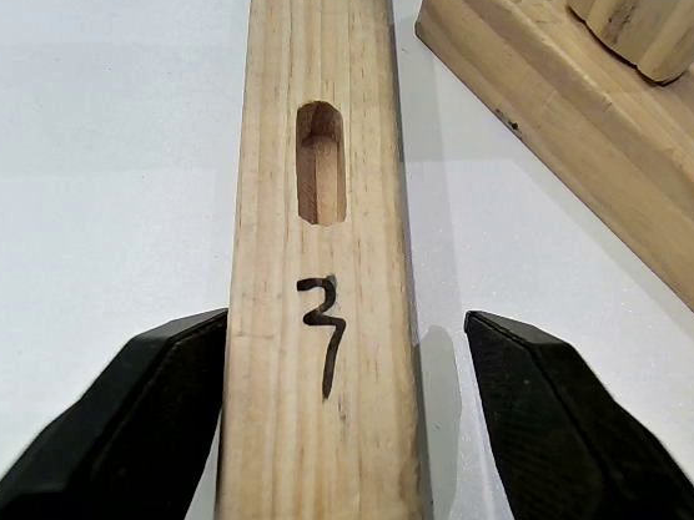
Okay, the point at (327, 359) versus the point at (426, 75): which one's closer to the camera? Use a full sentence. The nearer to the camera, of the point at (327, 359) and the point at (426, 75), is the point at (327, 359).
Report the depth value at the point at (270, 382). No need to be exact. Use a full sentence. The camera sees the point at (270, 382) at a depth of 74 mm.
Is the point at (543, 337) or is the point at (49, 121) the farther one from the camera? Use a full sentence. From the camera's viewpoint, the farther of the point at (543, 337) and the point at (49, 121) is the point at (49, 121).
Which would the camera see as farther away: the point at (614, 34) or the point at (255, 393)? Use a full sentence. Between the point at (255, 393) and the point at (614, 34), the one that lies farther from the camera is the point at (614, 34).
